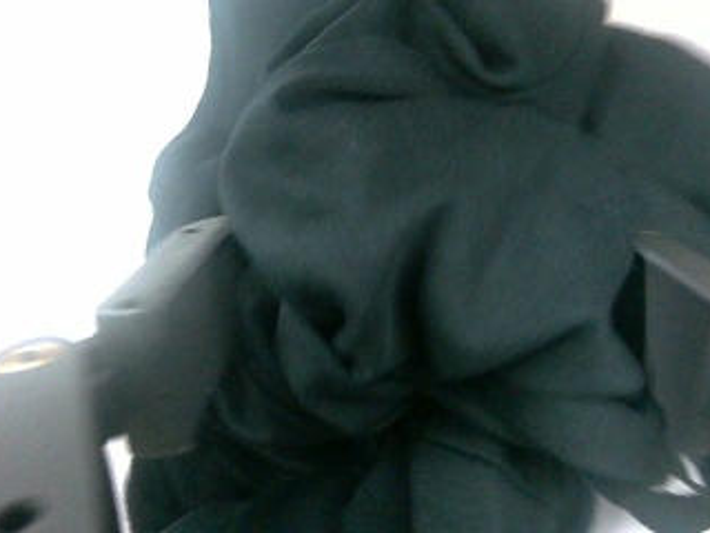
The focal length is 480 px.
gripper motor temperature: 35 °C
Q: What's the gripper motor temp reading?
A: The gripper motor is at 35 °C.
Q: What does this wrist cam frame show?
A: A close-up of crumpled dark fabric between the gripper's two grey fingers, against a bright white background.
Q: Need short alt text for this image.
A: Robot gripper fingers on either side of a rumpled piece of dark fabric.
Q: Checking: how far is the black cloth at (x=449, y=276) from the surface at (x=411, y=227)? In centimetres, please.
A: 1.2 cm
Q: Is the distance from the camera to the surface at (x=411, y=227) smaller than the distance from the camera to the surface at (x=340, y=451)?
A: yes
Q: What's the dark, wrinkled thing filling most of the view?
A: It's a bunched-up piece of dark cloth.
